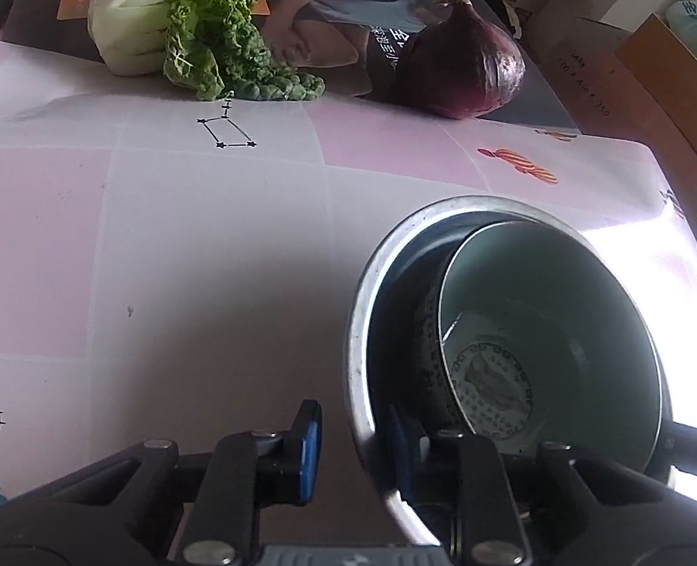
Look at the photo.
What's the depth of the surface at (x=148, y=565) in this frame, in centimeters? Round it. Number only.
5

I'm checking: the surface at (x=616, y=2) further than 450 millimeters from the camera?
Yes

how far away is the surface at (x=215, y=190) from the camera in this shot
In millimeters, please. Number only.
213

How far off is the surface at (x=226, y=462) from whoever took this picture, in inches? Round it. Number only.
3

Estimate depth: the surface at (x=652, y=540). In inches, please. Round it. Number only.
2

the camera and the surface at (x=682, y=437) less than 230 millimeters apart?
Yes

